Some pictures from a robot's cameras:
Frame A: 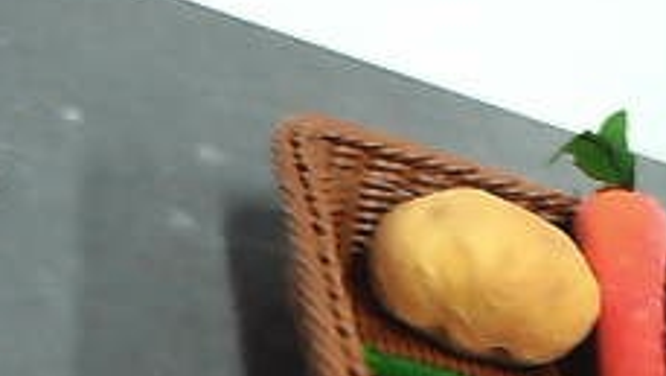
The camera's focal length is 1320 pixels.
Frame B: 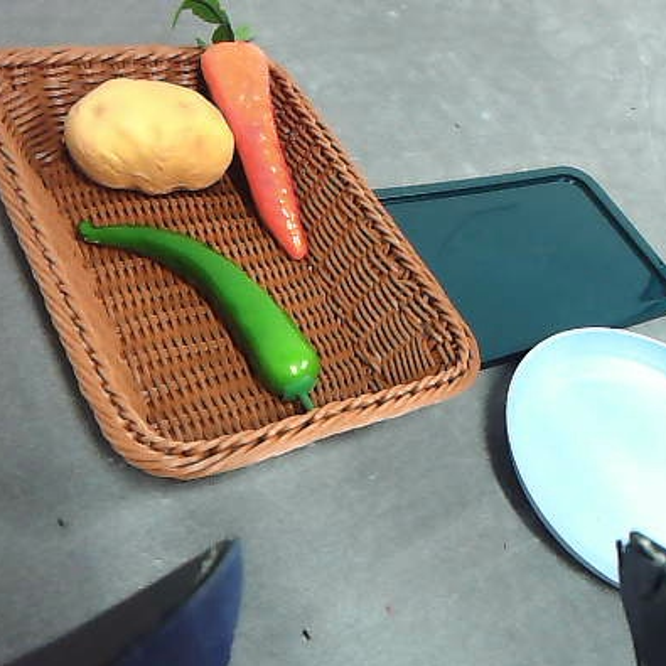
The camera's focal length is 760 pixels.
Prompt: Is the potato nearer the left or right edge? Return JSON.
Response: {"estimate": "left"}

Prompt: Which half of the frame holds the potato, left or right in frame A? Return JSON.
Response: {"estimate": "right"}

